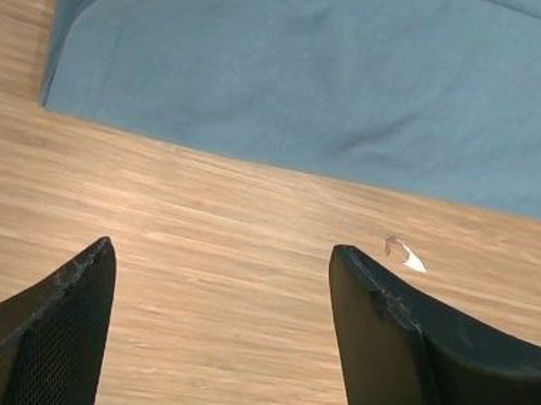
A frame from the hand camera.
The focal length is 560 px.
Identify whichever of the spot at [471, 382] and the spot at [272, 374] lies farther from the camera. The spot at [272, 374] is deeper.
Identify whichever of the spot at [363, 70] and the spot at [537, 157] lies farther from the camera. The spot at [537, 157] is deeper.
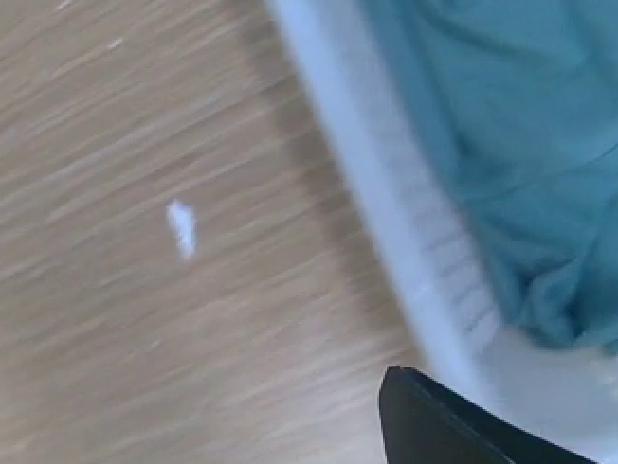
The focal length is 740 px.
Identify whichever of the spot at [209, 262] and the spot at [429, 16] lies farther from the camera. The spot at [209, 262] is deeper.
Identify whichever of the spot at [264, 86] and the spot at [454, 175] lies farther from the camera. The spot at [264, 86] is deeper.
